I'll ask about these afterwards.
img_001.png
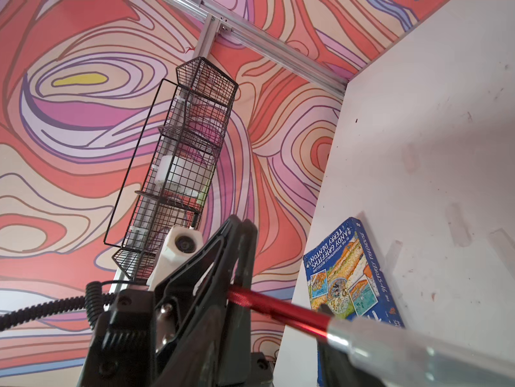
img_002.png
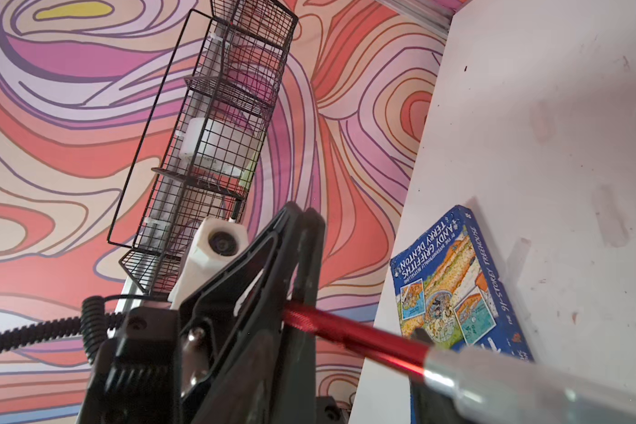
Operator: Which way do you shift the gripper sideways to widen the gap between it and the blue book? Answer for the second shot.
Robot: left
